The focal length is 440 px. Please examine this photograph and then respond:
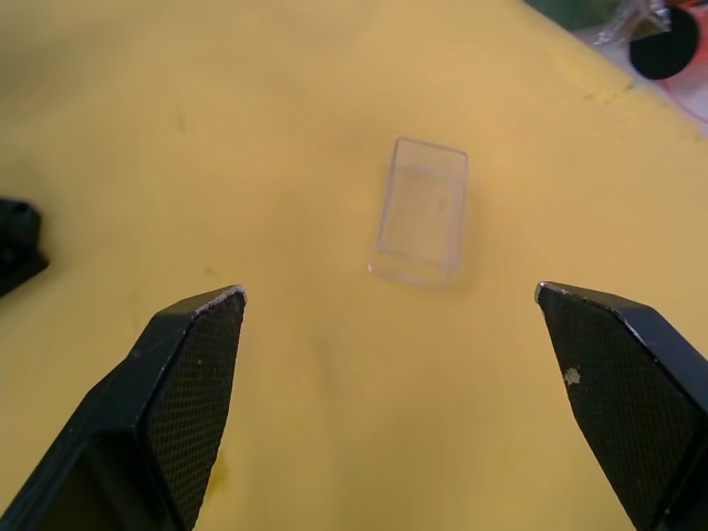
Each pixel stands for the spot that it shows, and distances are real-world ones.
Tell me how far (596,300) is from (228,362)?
2.91 inches

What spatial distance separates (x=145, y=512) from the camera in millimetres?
61

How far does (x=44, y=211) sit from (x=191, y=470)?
0.17 m

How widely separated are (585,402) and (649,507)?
2.0cm

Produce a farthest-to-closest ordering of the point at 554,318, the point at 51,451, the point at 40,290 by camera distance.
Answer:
the point at 40,290 → the point at 554,318 → the point at 51,451

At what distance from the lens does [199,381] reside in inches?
2.88

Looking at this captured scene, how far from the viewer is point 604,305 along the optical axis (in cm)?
7.6

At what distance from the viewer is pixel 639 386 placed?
0.218 feet

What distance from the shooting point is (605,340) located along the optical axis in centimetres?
7.5

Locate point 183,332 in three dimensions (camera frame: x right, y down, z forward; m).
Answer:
(-0.028, 0.011, 0.070)

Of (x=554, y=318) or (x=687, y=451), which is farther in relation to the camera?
(x=554, y=318)

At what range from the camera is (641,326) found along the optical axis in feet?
0.23

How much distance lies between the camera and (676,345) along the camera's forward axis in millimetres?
66

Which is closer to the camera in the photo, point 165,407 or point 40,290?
point 165,407

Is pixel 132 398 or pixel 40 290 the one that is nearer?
pixel 132 398

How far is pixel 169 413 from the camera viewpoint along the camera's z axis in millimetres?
63

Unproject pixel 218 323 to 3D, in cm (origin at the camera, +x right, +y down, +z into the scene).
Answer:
(-2.7, 1.2, 8.5)

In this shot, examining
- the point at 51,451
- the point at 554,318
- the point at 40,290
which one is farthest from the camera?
the point at 40,290

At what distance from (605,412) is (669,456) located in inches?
0.58

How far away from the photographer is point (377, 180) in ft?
0.67

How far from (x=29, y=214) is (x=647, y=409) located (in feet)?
0.70

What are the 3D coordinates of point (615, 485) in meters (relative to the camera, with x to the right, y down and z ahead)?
(0.044, 0.038, 0.074)
